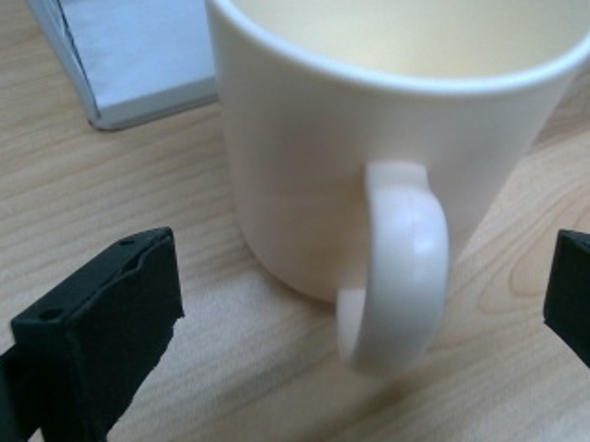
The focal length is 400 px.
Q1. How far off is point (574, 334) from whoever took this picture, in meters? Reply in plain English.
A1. Point (574, 334) is at a depth of 0.077 m.

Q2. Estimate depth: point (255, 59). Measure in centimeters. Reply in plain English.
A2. In this image, the depth of point (255, 59) is roughly 6.8 cm.

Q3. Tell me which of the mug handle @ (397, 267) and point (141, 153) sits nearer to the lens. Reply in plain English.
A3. Between point (141, 153) and the mug handle @ (397, 267), the nearer to the camera turns out to be the mug handle @ (397, 267).

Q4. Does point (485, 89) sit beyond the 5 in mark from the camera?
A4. No

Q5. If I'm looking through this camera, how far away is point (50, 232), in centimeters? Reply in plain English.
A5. The depth of point (50, 232) is 14.9 cm.

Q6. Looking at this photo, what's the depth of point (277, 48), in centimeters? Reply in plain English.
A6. Along the camera's viewing axis, point (277, 48) is 6.4 cm out.

